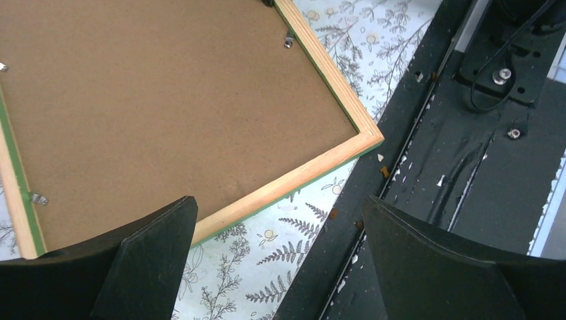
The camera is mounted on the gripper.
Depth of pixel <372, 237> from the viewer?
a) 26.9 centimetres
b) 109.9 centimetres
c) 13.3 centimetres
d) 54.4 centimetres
c)

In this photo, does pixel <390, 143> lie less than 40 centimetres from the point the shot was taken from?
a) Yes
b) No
a)

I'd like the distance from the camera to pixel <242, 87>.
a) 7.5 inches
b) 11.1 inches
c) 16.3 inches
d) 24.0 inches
b)

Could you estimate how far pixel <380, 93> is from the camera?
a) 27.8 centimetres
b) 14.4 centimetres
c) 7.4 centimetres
a)

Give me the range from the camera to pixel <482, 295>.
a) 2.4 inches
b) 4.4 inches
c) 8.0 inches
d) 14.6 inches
a)

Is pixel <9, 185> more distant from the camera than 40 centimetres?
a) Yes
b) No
b)

